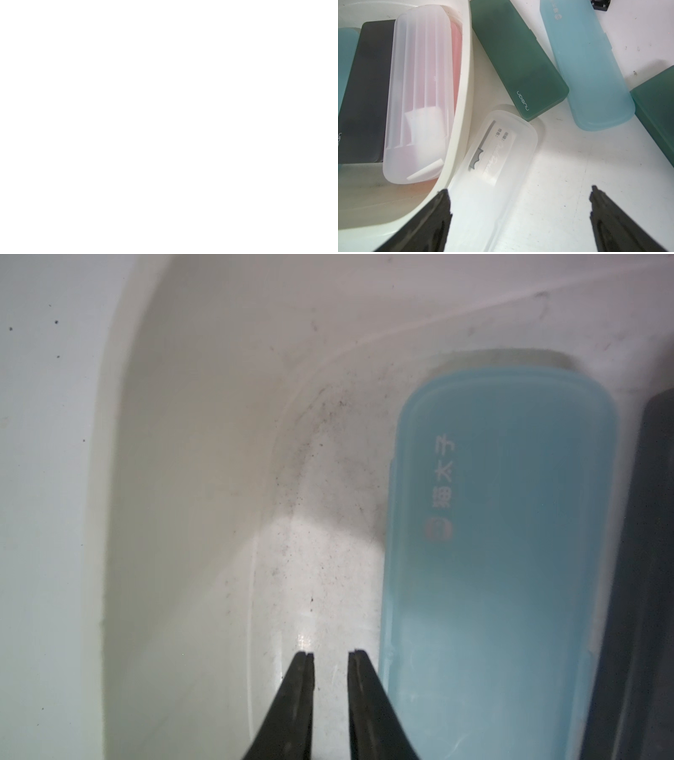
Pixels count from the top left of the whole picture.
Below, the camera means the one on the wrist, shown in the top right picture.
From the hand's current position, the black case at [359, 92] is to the left.
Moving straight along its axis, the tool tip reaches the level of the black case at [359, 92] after 136 mm.
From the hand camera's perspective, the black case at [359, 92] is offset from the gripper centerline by 7 mm up.
